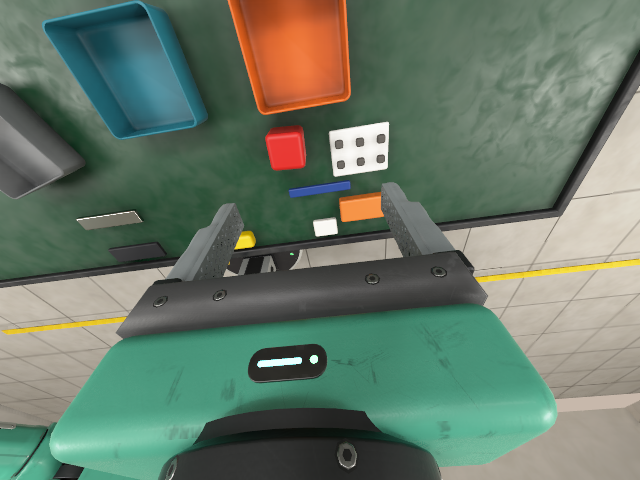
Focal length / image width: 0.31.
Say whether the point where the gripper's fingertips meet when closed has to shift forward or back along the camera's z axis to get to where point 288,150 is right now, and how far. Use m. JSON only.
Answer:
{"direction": "forward", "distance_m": 0.183}

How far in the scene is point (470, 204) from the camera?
18.72 inches

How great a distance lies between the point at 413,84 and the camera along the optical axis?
344mm

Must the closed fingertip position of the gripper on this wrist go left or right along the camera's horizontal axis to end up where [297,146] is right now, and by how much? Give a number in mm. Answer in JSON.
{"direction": "left", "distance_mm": 26}

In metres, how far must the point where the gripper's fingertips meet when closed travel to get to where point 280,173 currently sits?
0.289

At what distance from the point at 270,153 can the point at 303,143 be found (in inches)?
2.11

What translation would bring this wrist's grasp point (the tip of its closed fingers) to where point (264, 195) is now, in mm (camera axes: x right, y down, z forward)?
(-103, -64, 290)

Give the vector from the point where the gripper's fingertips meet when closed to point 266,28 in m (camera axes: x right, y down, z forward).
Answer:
(-0.063, -0.255, 0.138)

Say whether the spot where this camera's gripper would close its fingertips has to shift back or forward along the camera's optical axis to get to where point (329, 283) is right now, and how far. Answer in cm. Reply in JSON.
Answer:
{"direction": "back", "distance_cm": 8.9}

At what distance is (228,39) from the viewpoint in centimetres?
30.9

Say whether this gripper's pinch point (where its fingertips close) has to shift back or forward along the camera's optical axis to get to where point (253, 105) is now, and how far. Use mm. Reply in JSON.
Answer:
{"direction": "forward", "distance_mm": 194}

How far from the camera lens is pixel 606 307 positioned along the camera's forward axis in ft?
7.472

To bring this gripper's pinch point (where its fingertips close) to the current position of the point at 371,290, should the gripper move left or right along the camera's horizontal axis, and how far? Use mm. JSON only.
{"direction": "right", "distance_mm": 23}

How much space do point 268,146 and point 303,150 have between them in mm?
53

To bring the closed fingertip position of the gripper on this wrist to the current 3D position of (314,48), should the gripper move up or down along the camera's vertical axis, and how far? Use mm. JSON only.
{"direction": "up", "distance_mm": 240}

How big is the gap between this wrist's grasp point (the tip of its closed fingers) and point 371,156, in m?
0.286

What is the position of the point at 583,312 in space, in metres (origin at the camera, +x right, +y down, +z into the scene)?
(2.691, 0.740, 2.323)

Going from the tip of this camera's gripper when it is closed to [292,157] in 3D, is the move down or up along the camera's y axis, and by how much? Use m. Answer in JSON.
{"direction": "up", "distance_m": 0.103}

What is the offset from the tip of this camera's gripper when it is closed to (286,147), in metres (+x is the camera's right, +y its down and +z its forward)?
(-0.043, -0.115, 0.180)

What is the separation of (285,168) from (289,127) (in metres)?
0.064
